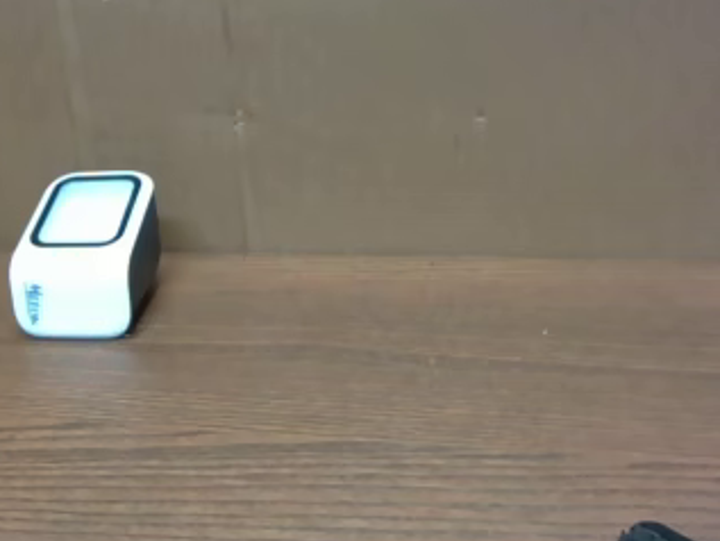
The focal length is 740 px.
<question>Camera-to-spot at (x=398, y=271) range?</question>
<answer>0.621 metres</answer>
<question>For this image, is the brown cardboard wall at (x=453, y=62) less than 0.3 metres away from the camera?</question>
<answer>No</answer>
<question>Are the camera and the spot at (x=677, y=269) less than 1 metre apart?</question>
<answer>Yes</answer>
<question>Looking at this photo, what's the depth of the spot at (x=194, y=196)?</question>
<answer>0.649 metres</answer>
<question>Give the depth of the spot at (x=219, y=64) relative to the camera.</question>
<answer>0.598 metres</answer>
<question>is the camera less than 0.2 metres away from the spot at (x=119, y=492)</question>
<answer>No</answer>
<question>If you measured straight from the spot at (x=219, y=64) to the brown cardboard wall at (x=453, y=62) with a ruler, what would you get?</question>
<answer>0.187 metres</answer>
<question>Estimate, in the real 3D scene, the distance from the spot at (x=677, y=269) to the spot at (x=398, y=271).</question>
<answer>0.218 metres</answer>
